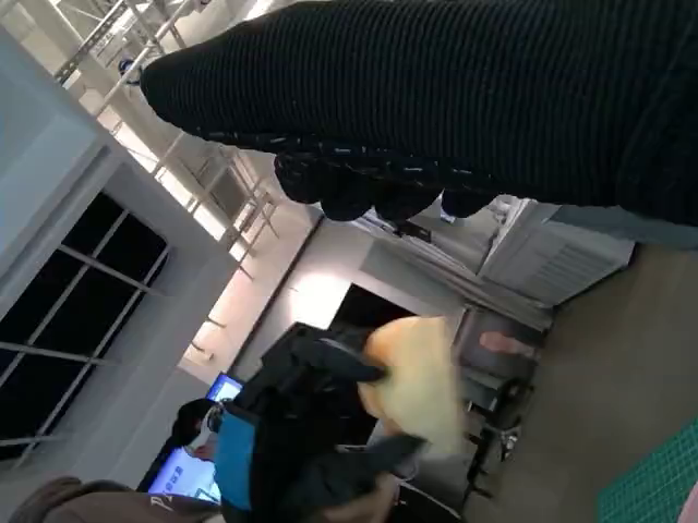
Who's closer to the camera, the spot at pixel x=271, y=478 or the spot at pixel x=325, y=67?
The spot at pixel x=325, y=67.
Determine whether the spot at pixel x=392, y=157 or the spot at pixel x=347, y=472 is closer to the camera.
The spot at pixel x=392, y=157.
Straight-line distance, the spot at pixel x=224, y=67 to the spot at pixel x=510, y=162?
5.3 centimetres.
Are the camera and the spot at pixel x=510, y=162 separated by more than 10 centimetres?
No.
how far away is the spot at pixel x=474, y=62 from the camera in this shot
6.8 centimetres.
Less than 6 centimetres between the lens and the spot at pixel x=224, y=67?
No.
